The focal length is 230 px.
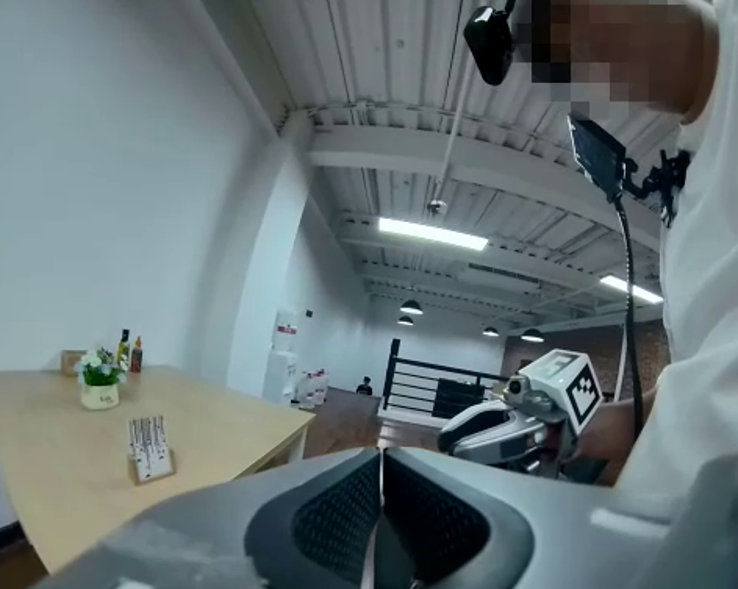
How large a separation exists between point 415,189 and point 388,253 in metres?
1.588

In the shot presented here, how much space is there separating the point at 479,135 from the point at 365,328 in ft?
11.004

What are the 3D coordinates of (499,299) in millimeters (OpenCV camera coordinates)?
(2323, 41, 3897)

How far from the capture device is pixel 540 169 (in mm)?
1542

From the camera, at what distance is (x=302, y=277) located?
2.801 metres

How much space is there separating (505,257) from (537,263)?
0.483 m

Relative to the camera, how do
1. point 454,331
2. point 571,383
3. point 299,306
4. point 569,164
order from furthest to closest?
point 454,331 → point 299,306 → point 569,164 → point 571,383

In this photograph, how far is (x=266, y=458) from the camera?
544 millimetres

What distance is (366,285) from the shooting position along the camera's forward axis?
4.375 meters

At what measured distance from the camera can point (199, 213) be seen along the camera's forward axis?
124.7cm

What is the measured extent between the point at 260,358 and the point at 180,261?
902 mm

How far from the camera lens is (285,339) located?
2.146 metres

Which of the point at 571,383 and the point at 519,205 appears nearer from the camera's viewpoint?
the point at 571,383

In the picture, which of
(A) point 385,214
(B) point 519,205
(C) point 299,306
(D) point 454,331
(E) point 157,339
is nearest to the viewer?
(E) point 157,339

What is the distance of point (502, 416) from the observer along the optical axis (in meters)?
0.232

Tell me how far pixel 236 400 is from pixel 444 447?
1.013m

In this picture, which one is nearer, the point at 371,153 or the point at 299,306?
the point at 371,153

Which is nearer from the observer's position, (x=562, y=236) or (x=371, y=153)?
(x=371, y=153)

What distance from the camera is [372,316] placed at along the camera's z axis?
4.262 m

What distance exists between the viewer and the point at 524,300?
3.830 metres

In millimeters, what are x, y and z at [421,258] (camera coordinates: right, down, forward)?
(869, -609, 3895)

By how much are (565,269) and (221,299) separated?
4.074m

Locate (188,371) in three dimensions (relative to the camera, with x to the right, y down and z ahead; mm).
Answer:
(-1172, 462, 1255)
